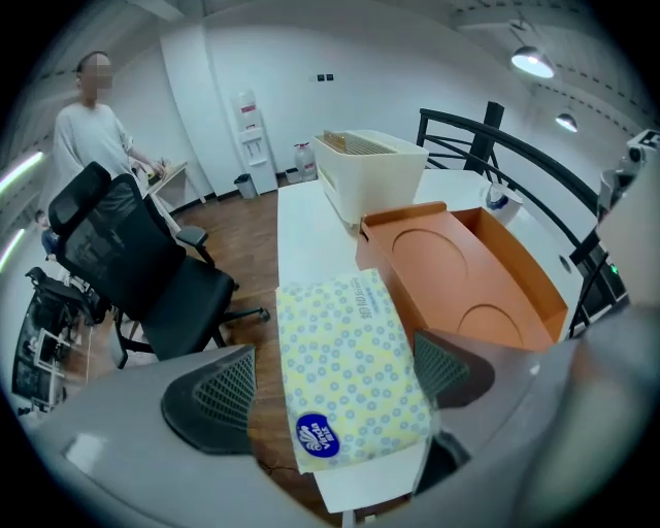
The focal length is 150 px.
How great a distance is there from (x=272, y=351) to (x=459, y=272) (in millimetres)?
1059

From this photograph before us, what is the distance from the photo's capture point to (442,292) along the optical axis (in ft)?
0.386

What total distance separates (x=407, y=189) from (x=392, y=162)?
0.063m

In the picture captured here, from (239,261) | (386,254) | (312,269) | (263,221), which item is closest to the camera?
(386,254)

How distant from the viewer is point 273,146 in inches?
72.14

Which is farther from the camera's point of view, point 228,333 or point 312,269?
point 228,333

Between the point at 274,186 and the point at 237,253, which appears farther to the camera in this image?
the point at 274,186

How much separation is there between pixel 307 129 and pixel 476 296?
8.351 ft

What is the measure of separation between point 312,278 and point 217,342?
1.003m

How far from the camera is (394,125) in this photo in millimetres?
1858

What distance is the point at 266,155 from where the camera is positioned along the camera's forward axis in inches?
63.57

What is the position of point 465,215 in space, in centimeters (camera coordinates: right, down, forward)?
(23.4, -8.4, 21.9)

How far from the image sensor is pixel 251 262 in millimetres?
1259

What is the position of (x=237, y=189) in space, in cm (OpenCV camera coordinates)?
(-139.4, -107.7, 195.6)

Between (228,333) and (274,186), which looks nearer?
(228,333)

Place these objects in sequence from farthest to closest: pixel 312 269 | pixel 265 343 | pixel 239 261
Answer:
1. pixel 239 261
2. pixel 265 343
3. pixel 312 269

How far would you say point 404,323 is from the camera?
130mm

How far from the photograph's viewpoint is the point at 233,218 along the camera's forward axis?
1.677 meters

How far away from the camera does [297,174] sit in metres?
1.948

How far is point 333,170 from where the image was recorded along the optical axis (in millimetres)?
215

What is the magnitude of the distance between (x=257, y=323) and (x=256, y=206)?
144.8cm

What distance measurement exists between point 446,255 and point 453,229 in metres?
0.053

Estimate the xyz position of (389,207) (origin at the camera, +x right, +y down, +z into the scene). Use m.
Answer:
(0.093, -0.090, 0.241)
